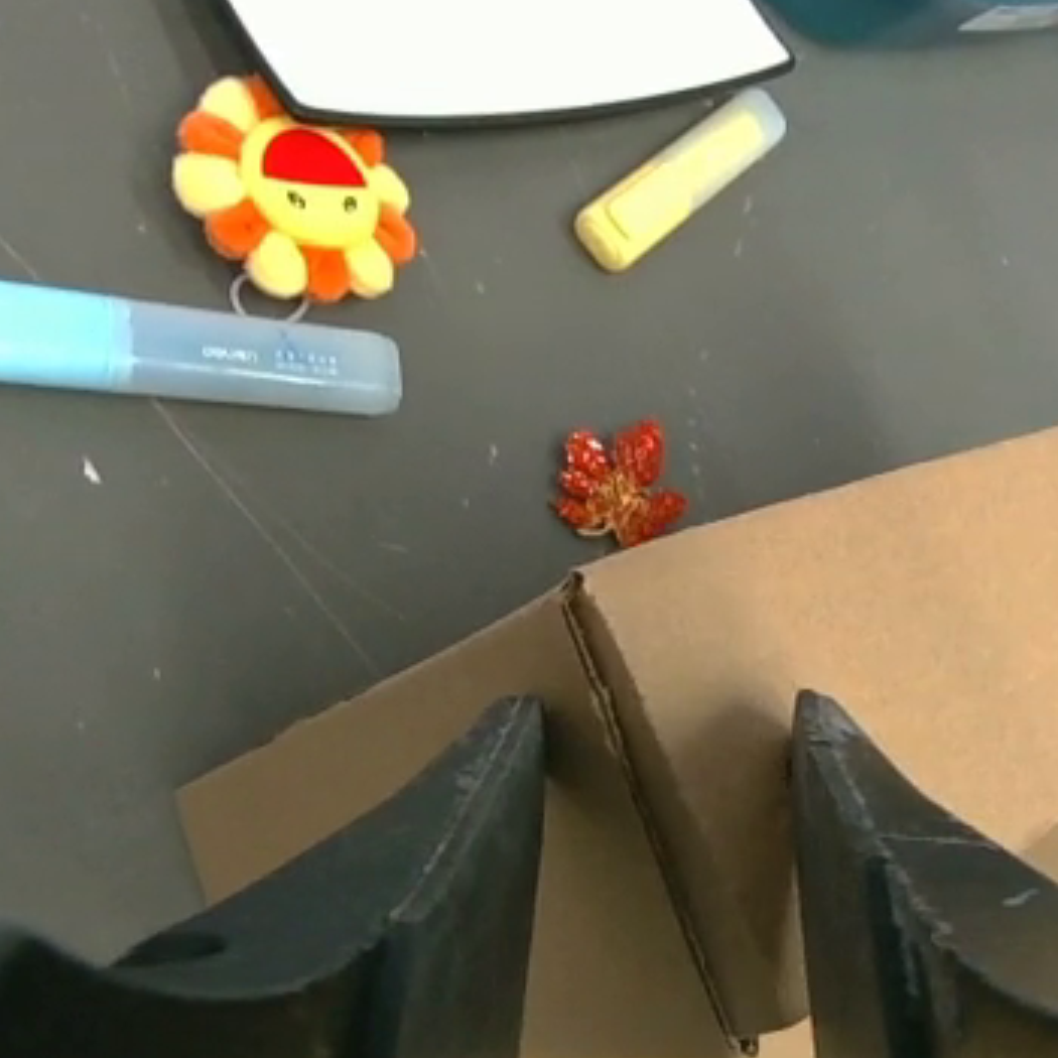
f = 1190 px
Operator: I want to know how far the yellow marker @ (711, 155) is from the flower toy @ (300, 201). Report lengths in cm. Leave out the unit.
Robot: 17
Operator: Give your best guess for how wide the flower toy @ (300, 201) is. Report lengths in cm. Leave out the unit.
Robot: 7
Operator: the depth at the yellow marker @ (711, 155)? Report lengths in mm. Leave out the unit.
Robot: 424
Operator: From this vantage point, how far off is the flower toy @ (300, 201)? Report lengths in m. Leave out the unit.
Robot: 0.31
